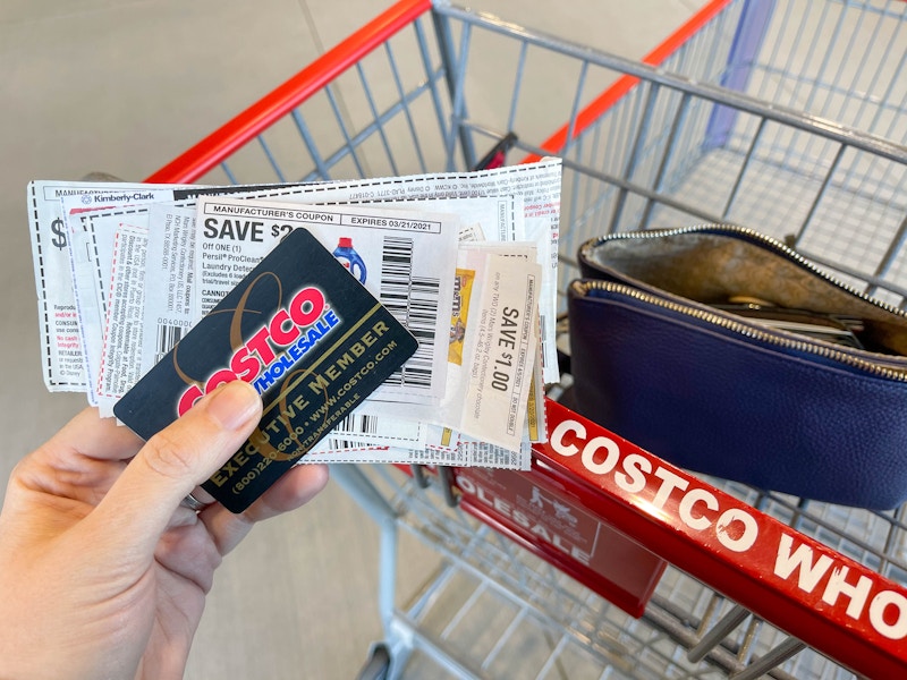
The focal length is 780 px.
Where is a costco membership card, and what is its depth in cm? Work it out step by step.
Location: (279, 358)
Edge pixels: (145, 438), (367, 292)
Apparent size = √((367 − 145)² + (438 − 292)²) = 266 px
Real size ≈ 9.0 cm
Distance = focal length × real size ÷ apparent size = 780 × 9.0 ÷ 266 = 26.4 cm
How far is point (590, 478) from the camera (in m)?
0.241
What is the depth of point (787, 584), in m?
0.218
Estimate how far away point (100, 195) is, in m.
0.267
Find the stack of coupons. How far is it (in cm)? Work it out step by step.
Location: (278, 317)
Edge pixels: (37, 281), (550, 326)
Apparent size = √((550 − 37)² + (326 − 281)²) = 515 px
Real size ≈ 17.6 cm
Distance = focal length × real size ÷ apparent size = 780 × 17.6 ÷ 515 = 26.7 cm
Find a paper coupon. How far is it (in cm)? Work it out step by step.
Location: (370, 256)
Edge pixels: (197, 211), (449, 306)
Apparent size = √((449 − 197)² + (306 − 211)²) = 269 px
Real size ≈ 9.1 cm
Distance = focal length × real size ÷ apparent size = 780 × 9.1 ÷ 269 = 26.4 cm
